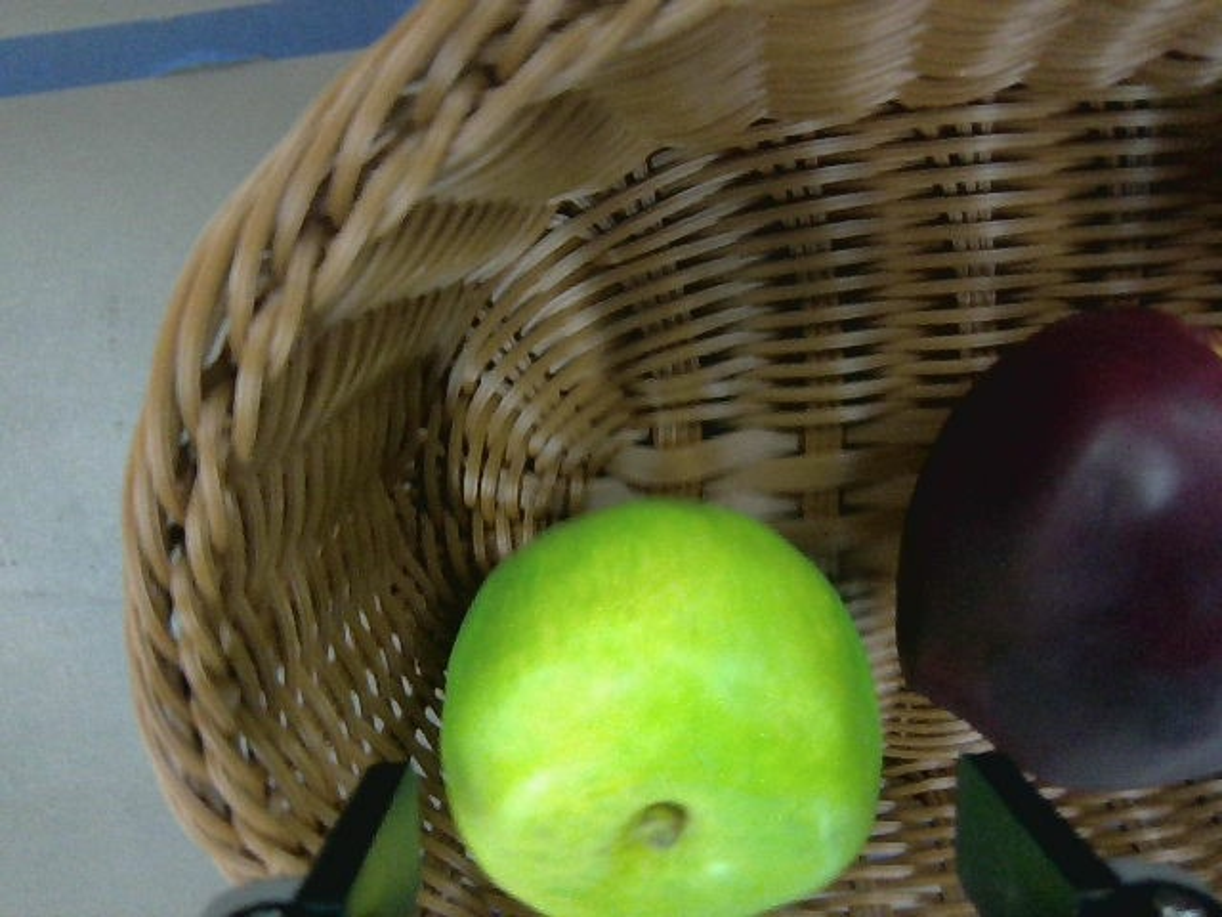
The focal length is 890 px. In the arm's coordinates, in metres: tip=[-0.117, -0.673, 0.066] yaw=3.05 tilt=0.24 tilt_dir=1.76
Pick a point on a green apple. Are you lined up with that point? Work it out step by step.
Green apple: pixel (663, 734)
Spot straight below the gripper: (680, 778)
Gap right in the image ≈ -0.004 m
Gap up in the image ≈ 0.018 m
Image right, in the arm's axes = (cos(yaw), sin(yaw)) = (cos(3.05), sin(3.05)) = (-0.996, 0.091)
Image up, in the arm's axes = (-sin(yaw), cos(yaw)) = (-0.091, -0.996)
Move = gap right × image right + gap up × image up = -0.004 × (-0.996, 0.091) + 0.018 × (-0.091, -0.996) = (0.002, -0.018) m
New position = tip + move = (-0.117, -0.673) + (0.002, -0.018) = (-0.115, -0.691) m
Distance to move = √(0.002² + (-0.018)²) = 0.018 m
Lined up (within 0.02 m)? 0.018 < 0.02, so yes
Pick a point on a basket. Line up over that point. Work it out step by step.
Basket: pixel (575, 256)
Spot straight below the gripper: (680, 778)
Gap right in the image ≈ -0.014 m
Gap up in the image ≈ 0.087 m
Image right, in the arm's axes = (cos(yaw), sin(yaw)) = (cos(3.05), sin(3.05)) = (-0.996, 0.091)
Image up, in the arm's axes = (-sin(yaw), cos(yaw)) = (-0.091, -0.996)
Move = gap right × image right + gap up × image up = -0.014 × (-0.996, 0.091) + 0.087 × (-0.091, -0.996) = (0.006, -0.088) m
New position = tip + move = (-0.117, -0.673) + (0.006, -0.088) = (-0.111, -0.761) m
Distance to move = √(0.006² + (-0.088)²) = 0.088 m
Lined up already (within 0.02 m)? 0.088 ≥ 0.02, so no
